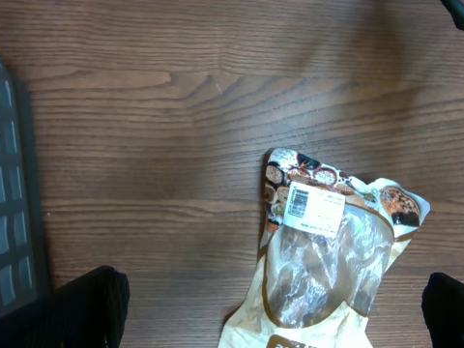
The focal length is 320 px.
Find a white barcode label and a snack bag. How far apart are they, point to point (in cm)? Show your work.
White barcode label: pixel (315, 204), depth ≈ 27.1 cm
Snack bag: pixel (343, 222), depth ≈ 27.2 cm
Gap in the image plane ≈ 2.9 cm
Depth gap = 27.2 - 27.1 = 0.1 cm
Distance = √(gap in the image plane² + depth gap²) = √(2.9² + 0.1²) = 2.9 cm
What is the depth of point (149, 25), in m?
0.296
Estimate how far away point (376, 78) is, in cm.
32.0
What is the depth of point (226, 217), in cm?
31.0
